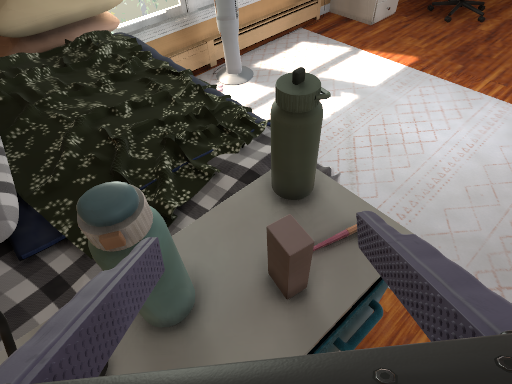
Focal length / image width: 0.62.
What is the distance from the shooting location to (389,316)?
1367 mm

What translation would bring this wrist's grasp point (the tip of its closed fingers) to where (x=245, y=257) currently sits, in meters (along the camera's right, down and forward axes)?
(-0.020, 0.081, 0.347)

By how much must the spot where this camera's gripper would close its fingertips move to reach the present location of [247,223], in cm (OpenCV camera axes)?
(-1.7, 2.7, 39.4)

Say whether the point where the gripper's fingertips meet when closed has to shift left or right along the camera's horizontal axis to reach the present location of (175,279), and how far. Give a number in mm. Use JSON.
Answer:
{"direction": "left", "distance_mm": 105}

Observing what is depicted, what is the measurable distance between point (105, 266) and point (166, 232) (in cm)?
7.2

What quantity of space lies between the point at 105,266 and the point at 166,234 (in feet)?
0.232

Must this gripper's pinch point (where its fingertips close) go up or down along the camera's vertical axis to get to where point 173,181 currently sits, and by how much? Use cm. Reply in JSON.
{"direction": "up", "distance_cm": 6.3}

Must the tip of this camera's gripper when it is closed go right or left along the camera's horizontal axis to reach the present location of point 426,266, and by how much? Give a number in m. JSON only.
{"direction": "right", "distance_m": 0.064}

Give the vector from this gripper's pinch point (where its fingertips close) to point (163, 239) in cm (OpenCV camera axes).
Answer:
(-10.6, 2.2, 15.7)

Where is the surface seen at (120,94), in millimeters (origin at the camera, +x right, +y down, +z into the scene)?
(-558, -401, 1320)

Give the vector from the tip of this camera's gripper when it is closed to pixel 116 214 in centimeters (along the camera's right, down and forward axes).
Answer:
(-13.5, -1.0, 10.2)

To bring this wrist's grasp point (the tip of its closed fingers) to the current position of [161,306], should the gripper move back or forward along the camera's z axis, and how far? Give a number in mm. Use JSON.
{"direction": "forward", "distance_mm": 219}

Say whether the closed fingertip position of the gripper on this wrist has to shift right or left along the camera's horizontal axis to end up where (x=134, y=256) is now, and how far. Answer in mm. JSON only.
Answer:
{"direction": "left", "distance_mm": 68}

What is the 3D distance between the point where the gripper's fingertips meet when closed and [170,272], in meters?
0.229

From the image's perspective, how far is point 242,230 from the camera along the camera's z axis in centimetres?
59.0

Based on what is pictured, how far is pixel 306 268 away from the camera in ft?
1.493

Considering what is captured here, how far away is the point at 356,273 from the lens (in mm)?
523

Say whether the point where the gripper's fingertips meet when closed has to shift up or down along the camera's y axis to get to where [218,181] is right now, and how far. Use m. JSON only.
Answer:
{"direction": "up", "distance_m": 0.064}

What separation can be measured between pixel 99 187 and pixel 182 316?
24.7cm

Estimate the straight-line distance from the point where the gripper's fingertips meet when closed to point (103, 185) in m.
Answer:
0.201
